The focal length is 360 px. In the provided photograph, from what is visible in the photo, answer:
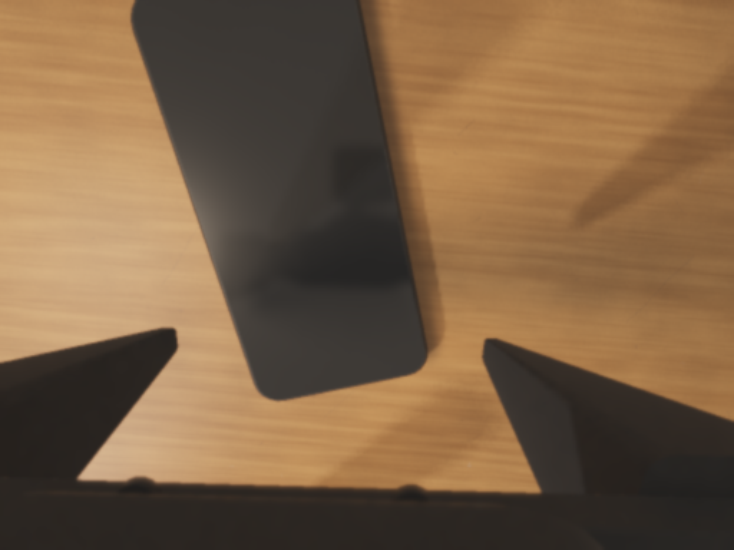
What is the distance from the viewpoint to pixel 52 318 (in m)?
0.15

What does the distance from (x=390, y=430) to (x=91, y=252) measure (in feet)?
0.49

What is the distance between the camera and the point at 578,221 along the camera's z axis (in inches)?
5.61

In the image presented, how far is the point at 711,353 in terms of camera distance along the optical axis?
0.16 metres

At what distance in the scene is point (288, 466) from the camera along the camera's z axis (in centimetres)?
17.1

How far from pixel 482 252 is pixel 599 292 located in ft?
0.18

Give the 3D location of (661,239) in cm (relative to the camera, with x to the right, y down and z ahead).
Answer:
(12.0, -1.4, 14.5)

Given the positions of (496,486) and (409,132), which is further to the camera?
(496,486)

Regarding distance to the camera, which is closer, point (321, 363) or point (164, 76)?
point (164, 76)

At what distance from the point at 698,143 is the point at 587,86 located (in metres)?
0.05

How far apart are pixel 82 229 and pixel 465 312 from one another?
15.9 cm

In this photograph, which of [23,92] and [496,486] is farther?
[496,486]

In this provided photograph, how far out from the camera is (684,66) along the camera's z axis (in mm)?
128

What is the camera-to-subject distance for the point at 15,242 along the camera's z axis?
14.3 cm

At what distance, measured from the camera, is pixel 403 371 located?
0.491ft

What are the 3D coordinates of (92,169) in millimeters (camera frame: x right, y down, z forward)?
(-104, -40, 136)

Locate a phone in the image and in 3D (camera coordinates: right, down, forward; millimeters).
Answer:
[290,185], at (-28, -33, 130)

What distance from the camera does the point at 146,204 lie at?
13.9 centimetres
